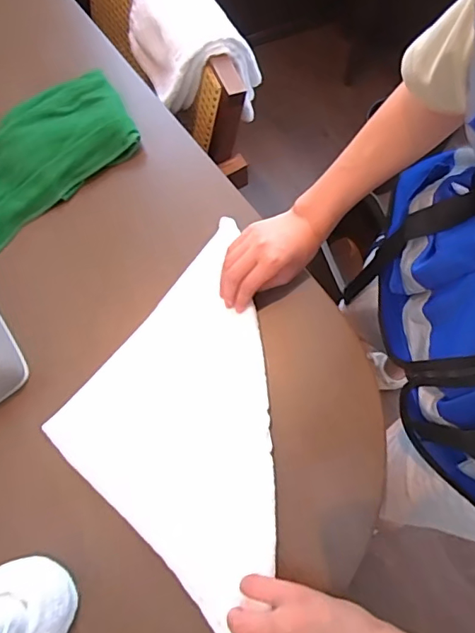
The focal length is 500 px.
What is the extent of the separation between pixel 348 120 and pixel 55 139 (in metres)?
1.26

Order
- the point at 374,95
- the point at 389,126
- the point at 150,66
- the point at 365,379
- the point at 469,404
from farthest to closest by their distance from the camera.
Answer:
the point at 374,95 > the point at 150,66 > the point at 365,379 > the point at 389,126 > the point at 469,404

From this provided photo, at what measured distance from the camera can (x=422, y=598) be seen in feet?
4.32

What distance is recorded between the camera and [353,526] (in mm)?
516

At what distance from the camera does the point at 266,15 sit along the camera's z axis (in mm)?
1549

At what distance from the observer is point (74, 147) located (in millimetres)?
604

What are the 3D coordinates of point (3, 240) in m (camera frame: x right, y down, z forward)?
(-0.273, -0.092, 0.608)

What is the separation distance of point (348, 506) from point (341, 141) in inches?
54.27

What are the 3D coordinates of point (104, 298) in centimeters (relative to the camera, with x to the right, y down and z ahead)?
(-16.1, -2.6, 63.8)

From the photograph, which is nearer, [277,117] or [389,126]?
[389,126]

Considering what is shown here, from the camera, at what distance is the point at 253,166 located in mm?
1640

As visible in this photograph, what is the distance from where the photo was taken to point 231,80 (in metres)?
0.65

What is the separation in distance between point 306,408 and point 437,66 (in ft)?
1.23

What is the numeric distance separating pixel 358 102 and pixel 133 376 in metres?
1.40

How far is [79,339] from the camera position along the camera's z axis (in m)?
0.63

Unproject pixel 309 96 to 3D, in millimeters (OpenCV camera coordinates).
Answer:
(242, -739, 1601)

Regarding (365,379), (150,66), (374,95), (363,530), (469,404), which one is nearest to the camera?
(469,404)

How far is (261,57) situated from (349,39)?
293 mm

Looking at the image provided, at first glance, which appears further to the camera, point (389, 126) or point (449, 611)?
point (449, 611)

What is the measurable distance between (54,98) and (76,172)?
0.371ft

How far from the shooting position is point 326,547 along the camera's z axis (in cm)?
50.9

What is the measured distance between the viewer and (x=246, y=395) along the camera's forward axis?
1.797ft
